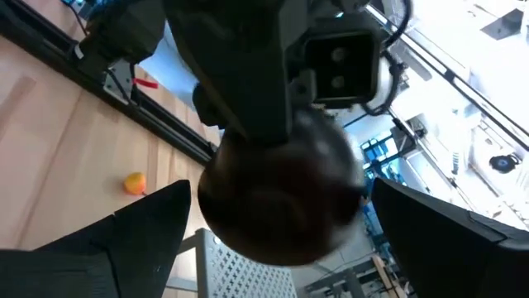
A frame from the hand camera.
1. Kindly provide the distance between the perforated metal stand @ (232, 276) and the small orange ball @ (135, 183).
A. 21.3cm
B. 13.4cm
A
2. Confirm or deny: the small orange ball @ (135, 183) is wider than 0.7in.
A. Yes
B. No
A
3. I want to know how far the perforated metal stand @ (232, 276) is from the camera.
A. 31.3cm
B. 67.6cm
A
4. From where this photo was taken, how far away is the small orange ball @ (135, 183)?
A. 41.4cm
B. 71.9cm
A
